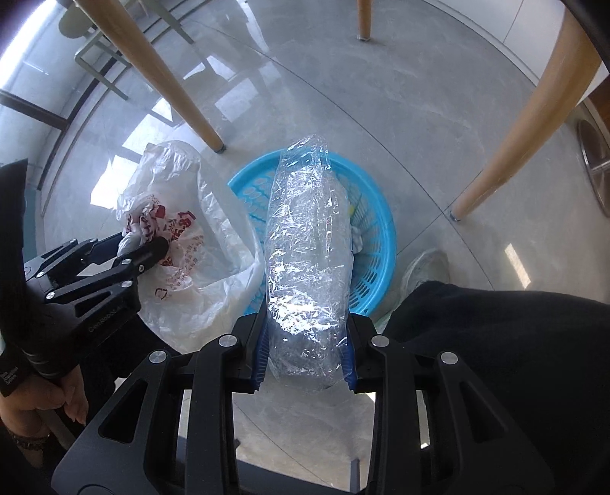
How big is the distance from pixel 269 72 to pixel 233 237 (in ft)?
2.389

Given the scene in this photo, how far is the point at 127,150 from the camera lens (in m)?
0.739

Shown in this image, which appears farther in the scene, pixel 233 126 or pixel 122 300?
pixel 233 126

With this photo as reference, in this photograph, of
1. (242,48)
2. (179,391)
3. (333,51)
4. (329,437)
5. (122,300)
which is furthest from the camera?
(242,48)

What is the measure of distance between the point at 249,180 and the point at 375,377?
0.324m

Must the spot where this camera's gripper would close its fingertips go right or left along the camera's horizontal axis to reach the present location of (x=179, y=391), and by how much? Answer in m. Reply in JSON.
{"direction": "left", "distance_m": 0.047}

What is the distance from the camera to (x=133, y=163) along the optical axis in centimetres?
72.0

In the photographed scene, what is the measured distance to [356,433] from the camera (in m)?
0.487

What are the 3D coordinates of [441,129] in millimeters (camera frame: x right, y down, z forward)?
(379, -307, 513)

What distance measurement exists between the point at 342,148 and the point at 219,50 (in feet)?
2.411

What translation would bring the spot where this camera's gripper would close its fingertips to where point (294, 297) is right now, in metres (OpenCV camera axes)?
(-0.005, -0.011, -0.024)

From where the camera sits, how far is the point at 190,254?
0.529 ft

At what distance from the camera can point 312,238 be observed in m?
0.122

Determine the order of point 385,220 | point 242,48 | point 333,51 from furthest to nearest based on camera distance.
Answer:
point 242,48
point 333,51
point 385,220

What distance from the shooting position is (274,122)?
60.6 centimetres

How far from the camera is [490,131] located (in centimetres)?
47.9

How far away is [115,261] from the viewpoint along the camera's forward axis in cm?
12.0

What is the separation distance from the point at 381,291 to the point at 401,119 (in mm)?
499

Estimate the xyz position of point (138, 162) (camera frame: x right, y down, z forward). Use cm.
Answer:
(-64.7, -30.5, 71.3)

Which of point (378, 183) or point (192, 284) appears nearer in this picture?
point (192, 284)

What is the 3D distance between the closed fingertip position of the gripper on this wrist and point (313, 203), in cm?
5.9

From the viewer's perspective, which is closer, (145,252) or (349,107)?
(145,252)

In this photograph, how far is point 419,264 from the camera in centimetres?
47.4

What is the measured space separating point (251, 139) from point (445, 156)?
0.537 metres

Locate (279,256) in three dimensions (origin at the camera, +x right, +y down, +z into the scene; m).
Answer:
(-0.013, 0.008, 0.123)

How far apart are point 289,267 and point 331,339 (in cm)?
4.2

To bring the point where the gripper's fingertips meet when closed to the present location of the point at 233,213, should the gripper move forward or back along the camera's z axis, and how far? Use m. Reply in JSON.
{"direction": "forward", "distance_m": 0.044}
